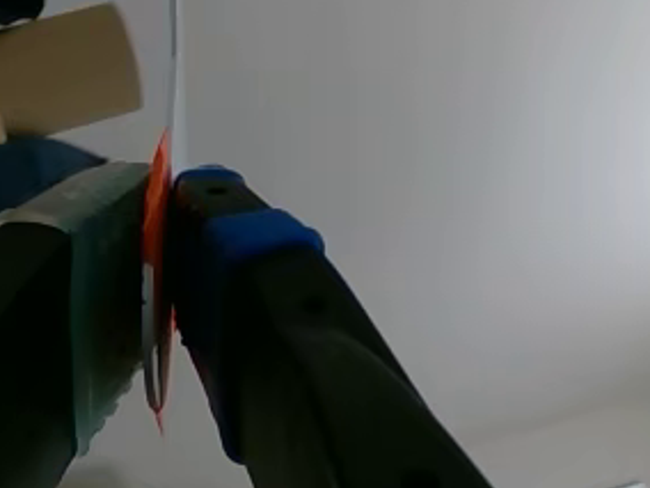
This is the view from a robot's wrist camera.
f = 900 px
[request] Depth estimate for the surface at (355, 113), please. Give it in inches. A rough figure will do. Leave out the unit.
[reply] 51
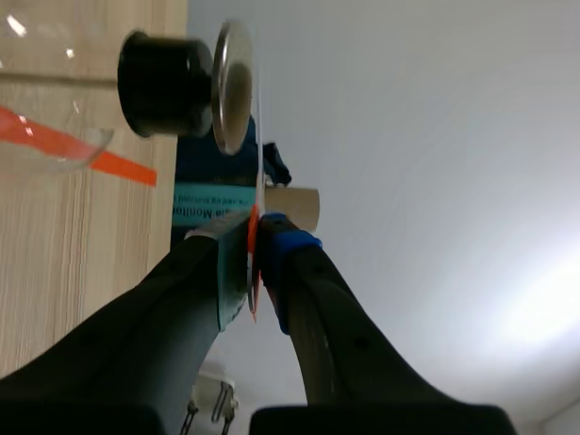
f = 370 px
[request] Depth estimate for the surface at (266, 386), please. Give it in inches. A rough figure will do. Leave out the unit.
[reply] 83
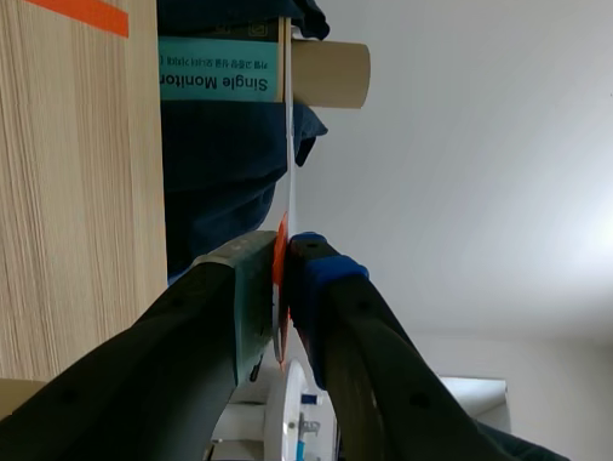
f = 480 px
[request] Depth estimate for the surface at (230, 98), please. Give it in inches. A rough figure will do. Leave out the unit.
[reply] 21
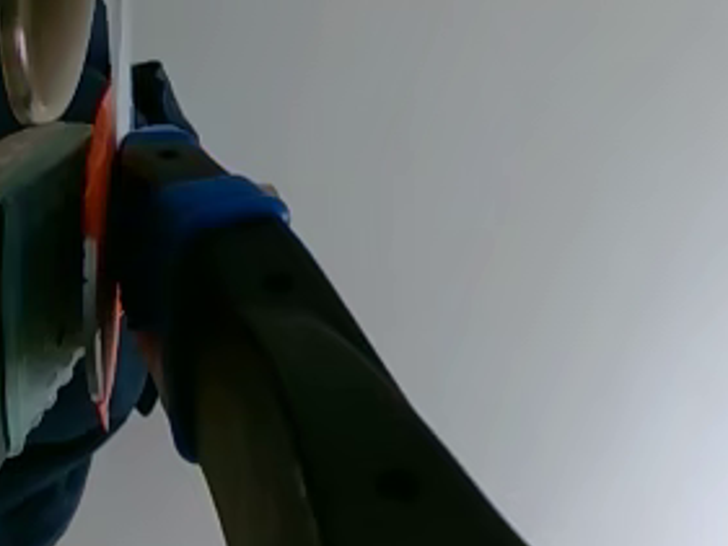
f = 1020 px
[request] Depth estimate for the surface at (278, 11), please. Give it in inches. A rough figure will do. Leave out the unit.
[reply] 39
